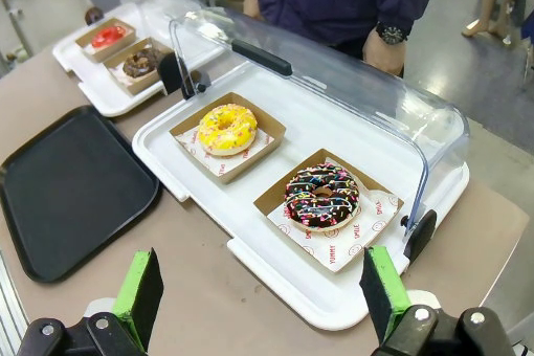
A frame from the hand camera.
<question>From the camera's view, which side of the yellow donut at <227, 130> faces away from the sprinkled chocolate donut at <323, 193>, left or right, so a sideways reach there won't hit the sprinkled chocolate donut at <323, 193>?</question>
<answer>left</answer>
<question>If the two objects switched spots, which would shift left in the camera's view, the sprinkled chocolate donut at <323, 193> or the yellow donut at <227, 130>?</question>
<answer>the sprinkled chocolate donut</answer>
